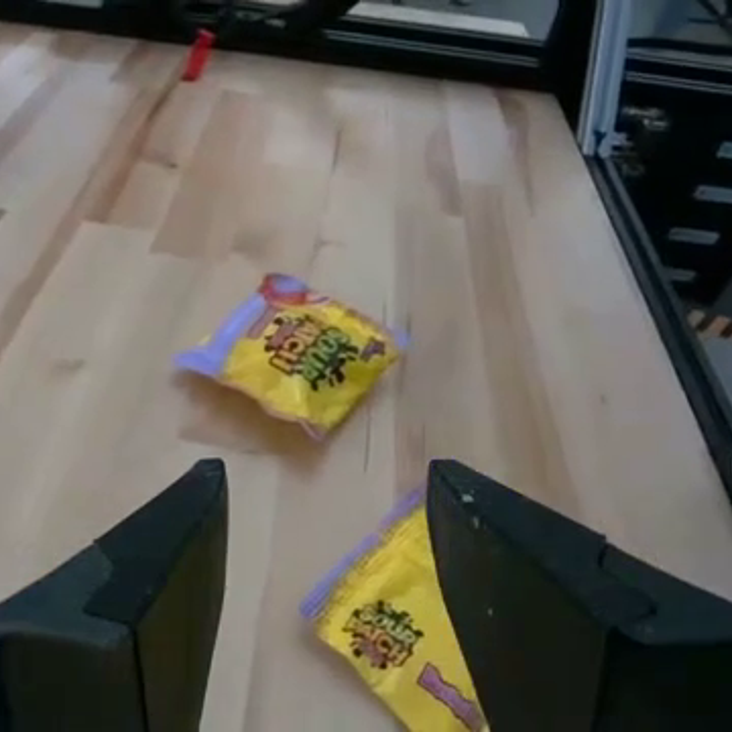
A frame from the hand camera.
Determine the physical width of the yellow candy packet at <297, 352>.
Options: 23.1 centimeters | 6.9 centimeters | 12.7 centimeters
-> 6.9 centimeters
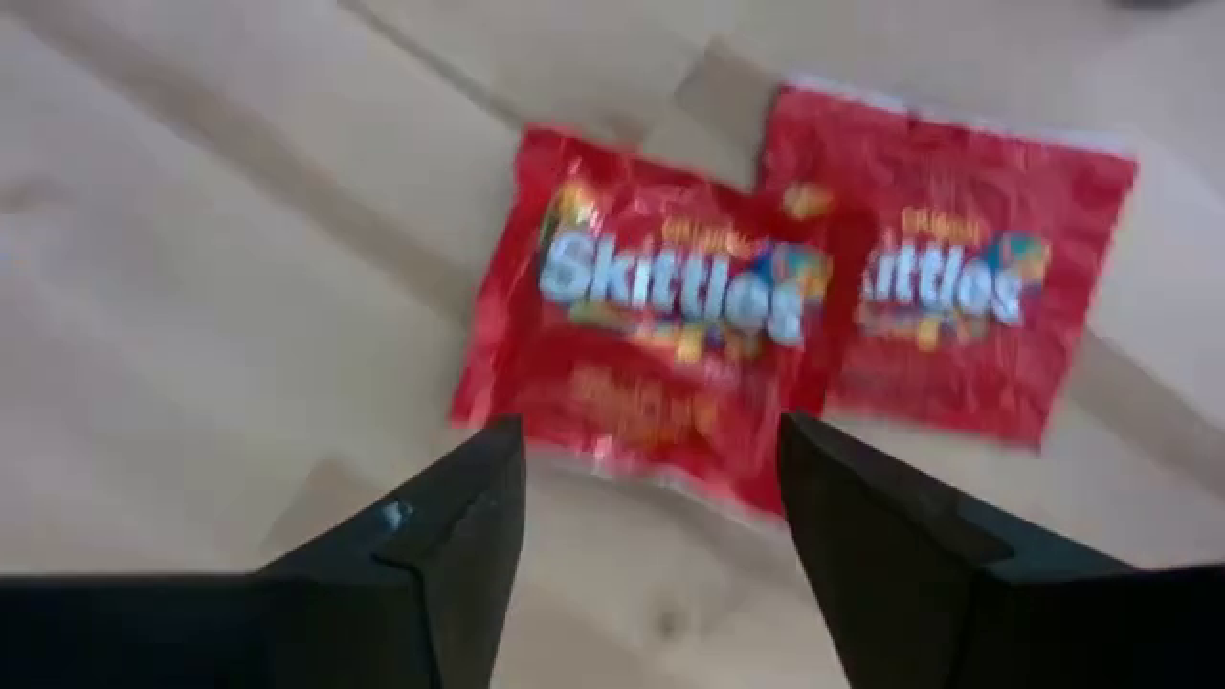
Determine the physical width of the shiny red candy packet at <665, 297>.
Options: 8.1 centimeters | 11.9 centimeters | 17.5 centimeters
-> 8.1 centimeters
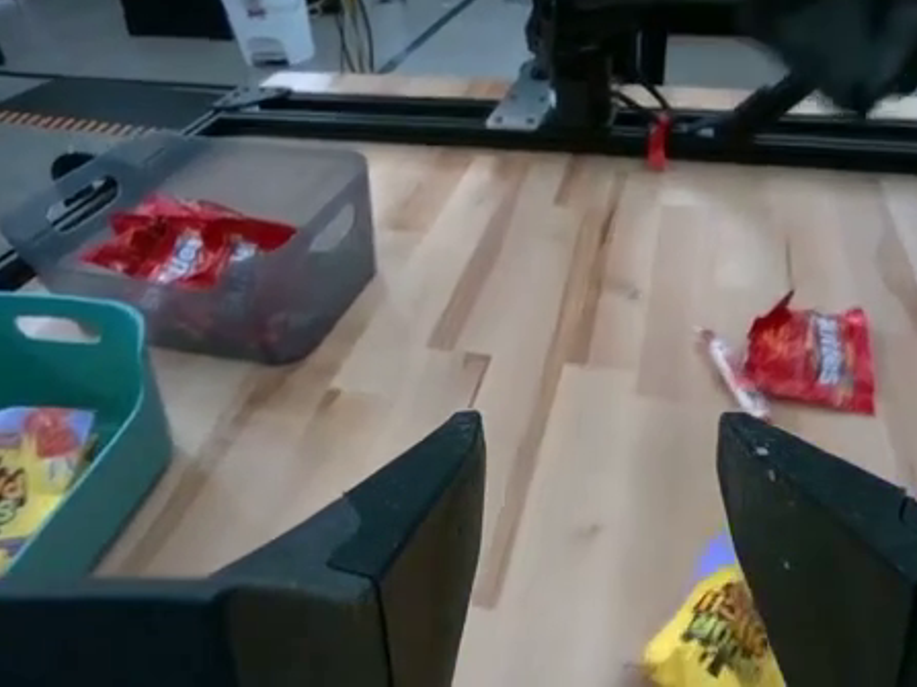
Determine the physical width of the red packet at <809, 366>.
Options: 3.9 centimeters | 7.0 centimeters
-> 7.0 centimeters
